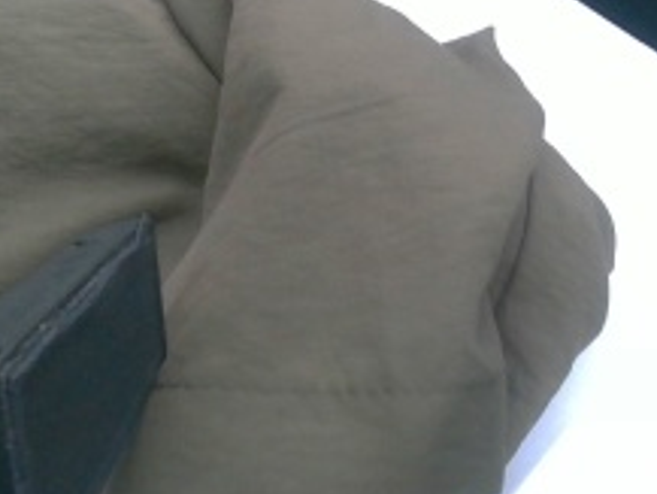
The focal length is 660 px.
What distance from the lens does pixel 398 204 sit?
10.5cm

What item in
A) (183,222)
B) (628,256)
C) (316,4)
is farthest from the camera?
(628,256)

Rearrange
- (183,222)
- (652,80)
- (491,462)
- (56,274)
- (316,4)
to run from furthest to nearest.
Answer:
(652,80) > (183,222) > (316,4) > (491,462) > (56,274)

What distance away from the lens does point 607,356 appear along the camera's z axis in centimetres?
24.8

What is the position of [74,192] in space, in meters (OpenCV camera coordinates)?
(-0.061, -0.013, 0.161)

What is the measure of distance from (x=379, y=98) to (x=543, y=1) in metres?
0.357

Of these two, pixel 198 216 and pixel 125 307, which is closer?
pixel 125 307

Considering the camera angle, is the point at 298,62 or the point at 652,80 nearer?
the point at 298,62

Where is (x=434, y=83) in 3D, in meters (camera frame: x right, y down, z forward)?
(0.021, -0.032, 0.124)

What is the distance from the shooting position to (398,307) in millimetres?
98

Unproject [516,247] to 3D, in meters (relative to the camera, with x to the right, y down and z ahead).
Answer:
(0.047, 0.000, 0.162)

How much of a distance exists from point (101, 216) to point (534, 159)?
0.101m

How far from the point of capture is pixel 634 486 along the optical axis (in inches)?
8.53

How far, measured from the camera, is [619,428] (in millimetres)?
229

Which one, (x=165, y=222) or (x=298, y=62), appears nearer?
(x=298, y=62)

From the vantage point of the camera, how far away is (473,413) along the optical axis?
9.8 cm

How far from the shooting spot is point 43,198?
0.522 feet

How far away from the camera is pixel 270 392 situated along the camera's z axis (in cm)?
9.4

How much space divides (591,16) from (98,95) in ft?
1.194

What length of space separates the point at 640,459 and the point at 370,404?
0.172m

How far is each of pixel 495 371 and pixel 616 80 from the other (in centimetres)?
32.8

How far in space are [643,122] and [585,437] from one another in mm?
203

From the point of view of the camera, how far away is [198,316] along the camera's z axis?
98 mm
